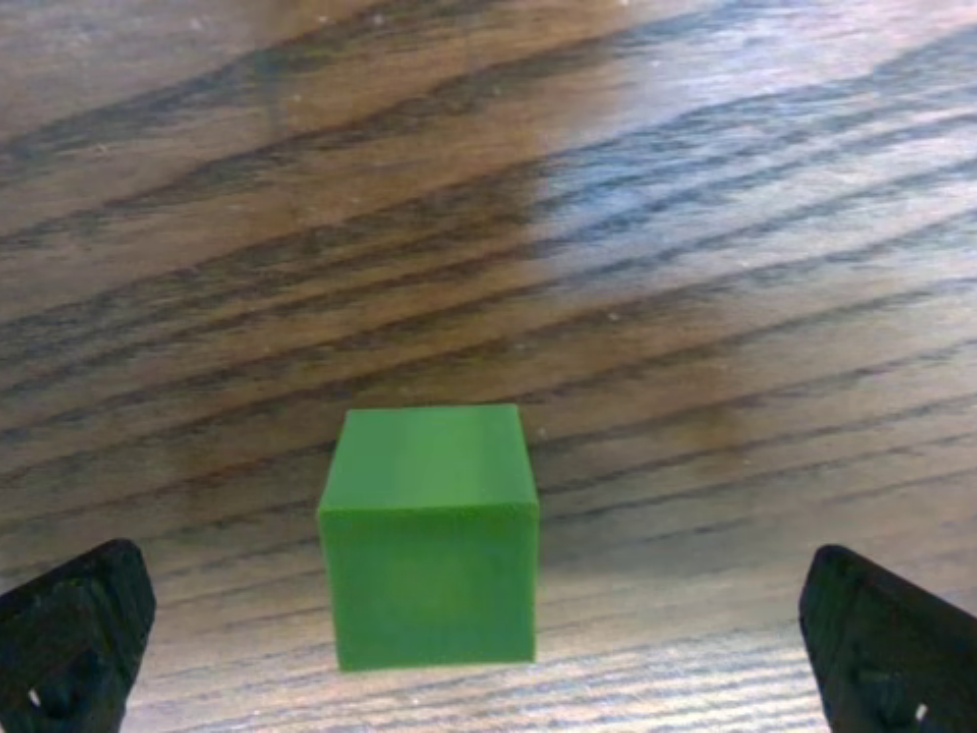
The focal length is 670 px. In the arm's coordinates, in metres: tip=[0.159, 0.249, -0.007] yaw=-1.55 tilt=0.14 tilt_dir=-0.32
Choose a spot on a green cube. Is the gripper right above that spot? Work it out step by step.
Green cube: at (430, 534)
Spot straight below the gripper: (481, 578)
Error right in the picture ≈ -0.008 m
Error up in the picture ≈ 0.017 m
Picture right, in the arm's axes = (cos(yaw), sin(yaw)) = (cos(-1.55), sin(-1.55)) = (0.021, -1.000)
Picture up, in the arm's axes = (-sin(yaw), cos(yaw)) = (1.000, 0.021)
Move = error right · picture right + error up · picture up = -0.008 · (0.021, -1.000) + 0.017 · (1.000, 0.021) = (0.017, 0.008) m
Target = tip + move = (0.159, 0.249) + (0.017, 0.008) = (0.176, 0.257) m
Length of the move = √(0.017² + 0.008²) = 0.019 m
Lined up (within 0.02 m)? 0.019 < 0.02, so yes
